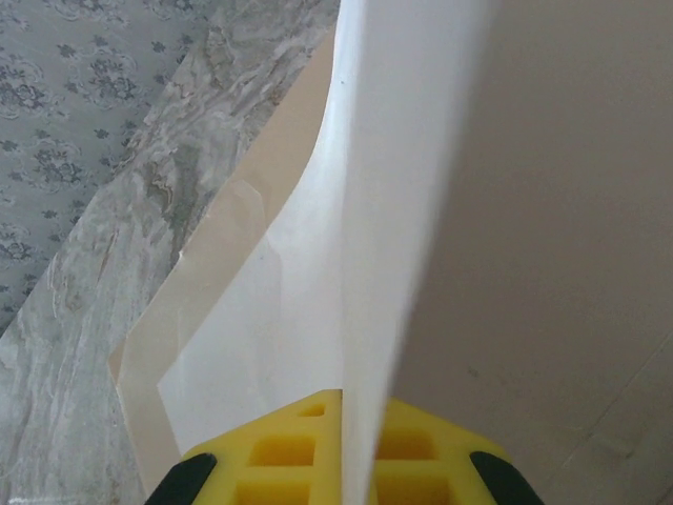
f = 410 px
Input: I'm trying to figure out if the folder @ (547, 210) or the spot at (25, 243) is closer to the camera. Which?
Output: folder @ (547, 210)
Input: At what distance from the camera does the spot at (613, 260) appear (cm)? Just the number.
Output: 12.2
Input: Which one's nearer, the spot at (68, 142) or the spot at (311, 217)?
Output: spot at (311, 217)
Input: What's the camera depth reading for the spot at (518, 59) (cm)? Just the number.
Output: 16.1
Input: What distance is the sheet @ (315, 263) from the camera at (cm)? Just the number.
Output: 19.8
